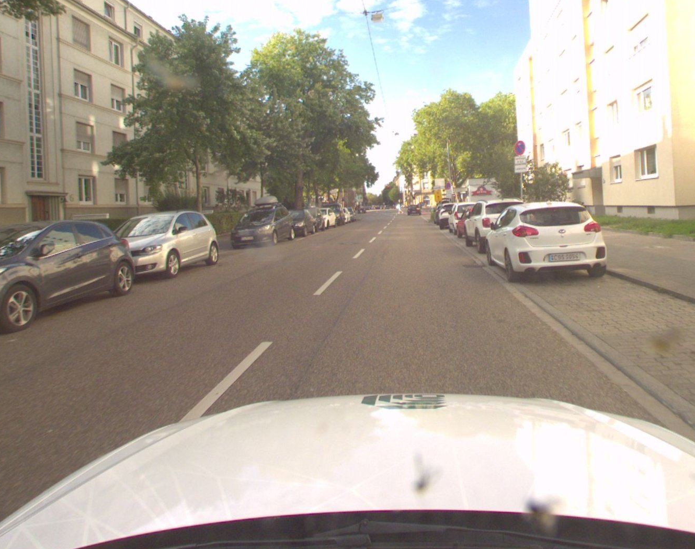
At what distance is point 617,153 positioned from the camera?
2379 cm

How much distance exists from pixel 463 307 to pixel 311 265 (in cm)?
617

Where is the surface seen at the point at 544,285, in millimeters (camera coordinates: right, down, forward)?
(3536, 197, 8837)

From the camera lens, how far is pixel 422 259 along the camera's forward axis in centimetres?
1395

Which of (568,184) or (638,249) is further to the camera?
(568,184)

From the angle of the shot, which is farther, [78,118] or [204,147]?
[78,118]

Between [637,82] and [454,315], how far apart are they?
780 inches

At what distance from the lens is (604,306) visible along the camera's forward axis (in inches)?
265

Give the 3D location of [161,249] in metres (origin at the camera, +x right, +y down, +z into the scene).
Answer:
(-4.12, -0.61, 11.93)

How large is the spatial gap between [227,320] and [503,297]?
15.7ft

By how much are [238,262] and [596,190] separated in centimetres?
2267

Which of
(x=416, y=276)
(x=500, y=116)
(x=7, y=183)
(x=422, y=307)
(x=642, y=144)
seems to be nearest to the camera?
(x=422, y=307)

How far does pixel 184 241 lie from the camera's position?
12981mm

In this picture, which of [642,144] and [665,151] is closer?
[665,151]

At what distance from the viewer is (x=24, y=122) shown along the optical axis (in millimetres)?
25867

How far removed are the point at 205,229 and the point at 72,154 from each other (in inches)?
772

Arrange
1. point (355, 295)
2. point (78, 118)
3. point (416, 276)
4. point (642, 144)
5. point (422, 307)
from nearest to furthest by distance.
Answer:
point (422, 307), point (355, 295), point (416, 276), point (642, 144), point (78, 118)

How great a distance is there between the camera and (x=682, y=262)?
9.43 metres

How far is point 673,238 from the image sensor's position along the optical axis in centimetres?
1358

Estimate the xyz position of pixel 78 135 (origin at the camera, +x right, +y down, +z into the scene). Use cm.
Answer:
(-1531, -796, 3004)

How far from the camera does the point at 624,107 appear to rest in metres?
22.2

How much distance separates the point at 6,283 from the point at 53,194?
2352 cm

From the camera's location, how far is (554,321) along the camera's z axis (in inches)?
249
